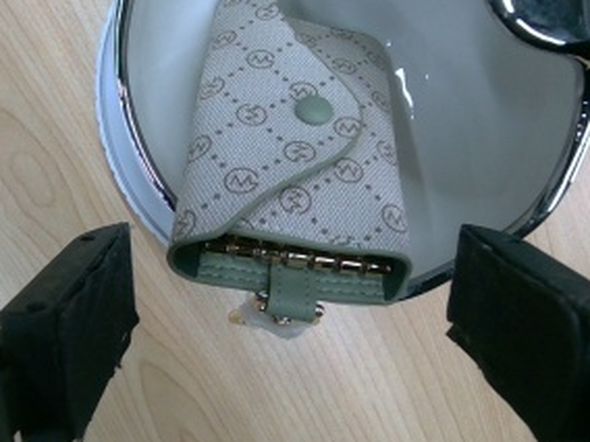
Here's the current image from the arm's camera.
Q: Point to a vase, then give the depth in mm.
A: no vase visible
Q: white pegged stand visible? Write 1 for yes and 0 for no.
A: 0
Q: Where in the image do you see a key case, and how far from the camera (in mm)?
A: 291,169, 114 millimetres
